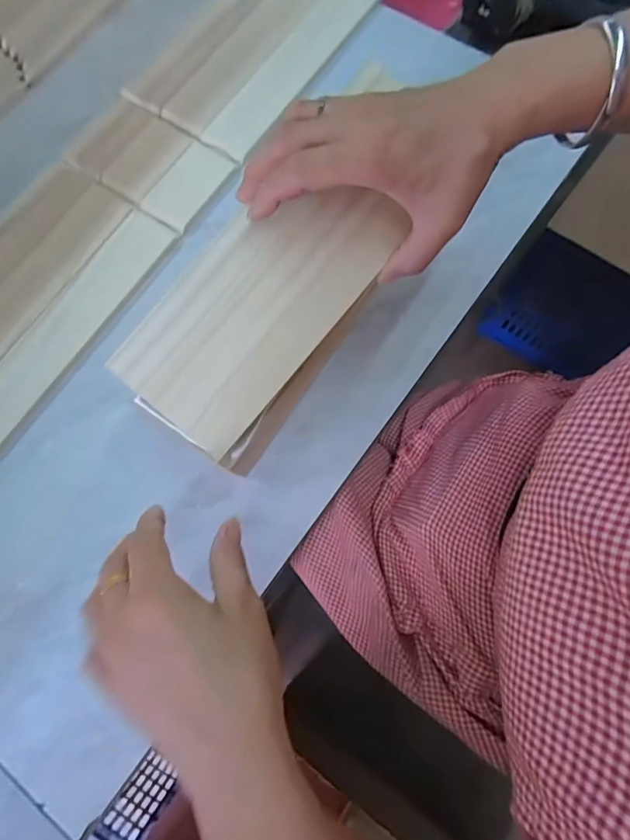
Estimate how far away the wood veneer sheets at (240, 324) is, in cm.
30.6
